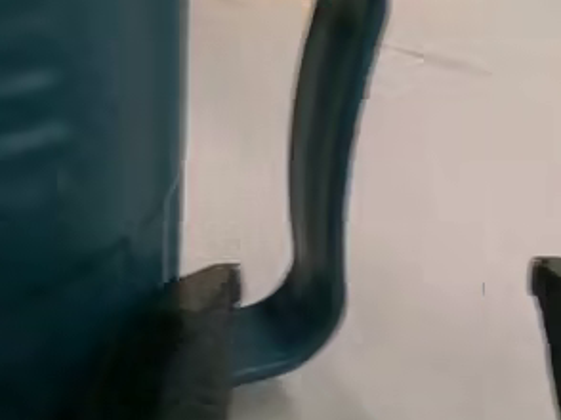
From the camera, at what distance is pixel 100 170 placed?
0.255 ft

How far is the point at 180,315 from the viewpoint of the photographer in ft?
0.267

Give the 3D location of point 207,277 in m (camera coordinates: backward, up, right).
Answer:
(-0.098, -0.009, -0.009)

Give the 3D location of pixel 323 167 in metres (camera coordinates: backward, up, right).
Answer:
(-0.121, 0.007, 0.007)

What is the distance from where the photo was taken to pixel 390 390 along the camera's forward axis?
0.148 metres

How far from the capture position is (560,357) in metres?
0.091

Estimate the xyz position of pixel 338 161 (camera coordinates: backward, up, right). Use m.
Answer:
(-0.120, 0.008, 0.009)

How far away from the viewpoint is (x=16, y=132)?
69 millimetres

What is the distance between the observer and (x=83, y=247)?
0.255ft

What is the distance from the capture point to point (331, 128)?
118 millimetres

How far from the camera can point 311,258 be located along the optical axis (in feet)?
0.427

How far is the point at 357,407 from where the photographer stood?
14.5cm
